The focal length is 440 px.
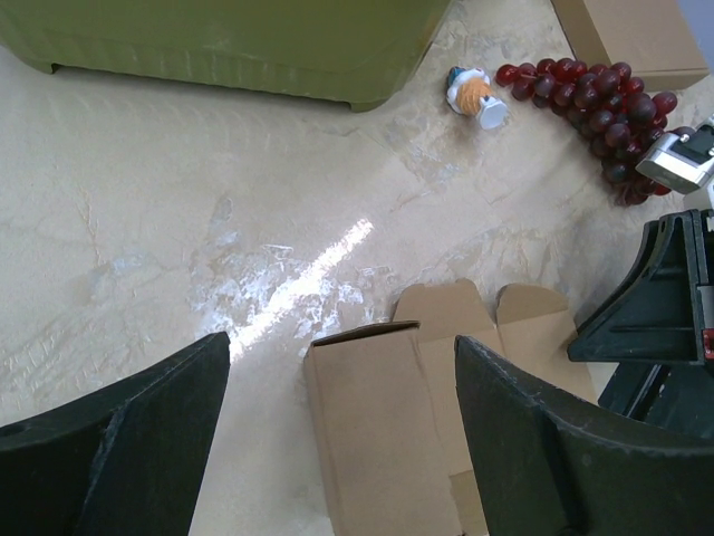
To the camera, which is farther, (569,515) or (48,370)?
(48,370)

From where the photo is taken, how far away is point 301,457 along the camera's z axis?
300 millimetres

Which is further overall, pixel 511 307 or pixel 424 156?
pixel 424 156

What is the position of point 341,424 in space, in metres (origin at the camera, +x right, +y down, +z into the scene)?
(-0.011, 0.077, 0.218)

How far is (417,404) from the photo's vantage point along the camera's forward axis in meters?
0.224

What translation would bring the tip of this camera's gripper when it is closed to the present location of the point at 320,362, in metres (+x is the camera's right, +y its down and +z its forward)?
(-0.015, 0.023, 0.080)

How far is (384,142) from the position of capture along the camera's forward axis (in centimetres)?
38.6

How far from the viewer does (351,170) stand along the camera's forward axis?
0.371 m

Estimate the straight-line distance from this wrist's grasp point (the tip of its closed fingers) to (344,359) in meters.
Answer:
0.083

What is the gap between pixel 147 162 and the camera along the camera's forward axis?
0.333m

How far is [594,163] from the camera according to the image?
0.435 meters

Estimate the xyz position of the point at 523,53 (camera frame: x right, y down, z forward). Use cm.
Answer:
(16.9, -23.1, 45.6)

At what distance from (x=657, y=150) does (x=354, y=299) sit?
0.243m

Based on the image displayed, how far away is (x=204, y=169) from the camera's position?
0.342m

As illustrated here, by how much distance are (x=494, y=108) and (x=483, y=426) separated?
0.323 metres

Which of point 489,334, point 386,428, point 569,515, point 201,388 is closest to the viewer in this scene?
point 569,515

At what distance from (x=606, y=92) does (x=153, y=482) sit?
45.1 centimetres

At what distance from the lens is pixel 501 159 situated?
41.0 centimetres

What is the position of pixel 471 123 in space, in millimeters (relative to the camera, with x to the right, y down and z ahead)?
(102, -141, 414)

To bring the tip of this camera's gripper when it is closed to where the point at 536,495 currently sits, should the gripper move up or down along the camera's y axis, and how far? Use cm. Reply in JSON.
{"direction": "down", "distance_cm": 1.7}

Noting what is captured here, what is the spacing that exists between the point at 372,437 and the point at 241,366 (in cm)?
12.9

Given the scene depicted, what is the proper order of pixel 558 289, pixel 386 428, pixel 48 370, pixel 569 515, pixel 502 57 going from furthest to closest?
pixel 502 57 → pixel 558 289 → pixel 48 370 → pixel 386 428 → pixel 569 515

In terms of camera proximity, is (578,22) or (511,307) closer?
(511,307)

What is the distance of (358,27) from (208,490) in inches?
12.42

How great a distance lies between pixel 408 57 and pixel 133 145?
22.1 centimetres

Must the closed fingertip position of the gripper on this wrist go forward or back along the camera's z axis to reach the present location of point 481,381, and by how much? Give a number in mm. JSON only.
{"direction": "back", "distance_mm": 34}

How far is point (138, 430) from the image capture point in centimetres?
8.7
